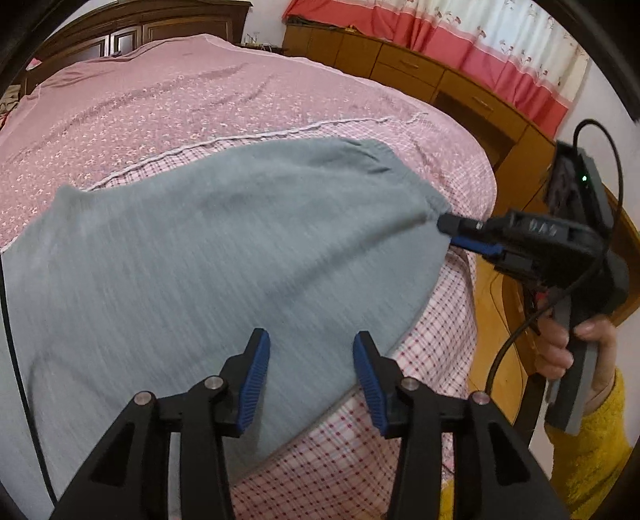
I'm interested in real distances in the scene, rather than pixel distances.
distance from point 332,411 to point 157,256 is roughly 11 centimeters
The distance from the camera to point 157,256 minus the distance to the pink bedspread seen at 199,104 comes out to -13 centimeters.
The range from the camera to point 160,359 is 9 centimeters.
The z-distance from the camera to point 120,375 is 7 centimeters.
